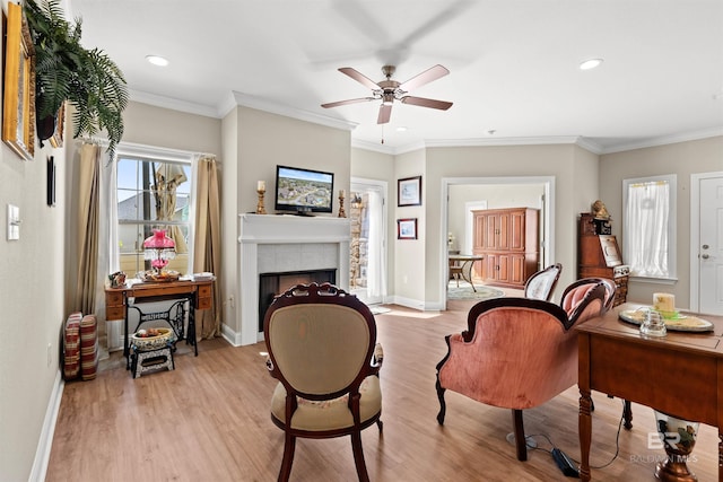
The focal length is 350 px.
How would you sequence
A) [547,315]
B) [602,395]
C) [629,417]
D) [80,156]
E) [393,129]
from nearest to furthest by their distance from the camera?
[547,315], [629,417], [602,395], [80,156], [393,129]

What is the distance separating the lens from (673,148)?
557 cm

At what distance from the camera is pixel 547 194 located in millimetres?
5699

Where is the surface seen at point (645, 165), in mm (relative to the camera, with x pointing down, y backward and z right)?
(-1255, -5855, 4712)

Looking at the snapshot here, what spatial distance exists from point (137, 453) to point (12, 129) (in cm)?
186

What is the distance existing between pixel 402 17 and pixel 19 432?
3.16 metres

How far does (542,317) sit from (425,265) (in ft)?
13.2

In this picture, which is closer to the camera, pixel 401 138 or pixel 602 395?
pixel 602 395

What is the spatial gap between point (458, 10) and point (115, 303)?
12.5ft

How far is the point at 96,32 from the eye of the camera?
2785 millimetres

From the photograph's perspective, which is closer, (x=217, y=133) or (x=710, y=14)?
(x=710, y=14)

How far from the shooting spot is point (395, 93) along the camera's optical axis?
3309 millimetres

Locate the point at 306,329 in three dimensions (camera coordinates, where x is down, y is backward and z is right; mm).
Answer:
(393, -1576, -245)

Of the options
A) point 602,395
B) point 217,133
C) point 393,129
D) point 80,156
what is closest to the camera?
point 602,395

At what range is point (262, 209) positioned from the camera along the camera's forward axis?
4.07 meters

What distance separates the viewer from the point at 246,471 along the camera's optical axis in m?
1.92

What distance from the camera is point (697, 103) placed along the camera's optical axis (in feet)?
13.8

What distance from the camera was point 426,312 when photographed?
229 inches

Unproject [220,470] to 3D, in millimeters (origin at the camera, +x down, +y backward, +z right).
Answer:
(1250, -1925, -767)

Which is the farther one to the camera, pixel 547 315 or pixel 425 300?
pixel 425 300

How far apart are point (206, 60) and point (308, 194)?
184cm

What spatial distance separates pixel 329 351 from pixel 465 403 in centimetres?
163

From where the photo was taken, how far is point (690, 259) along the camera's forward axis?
540 centimetres
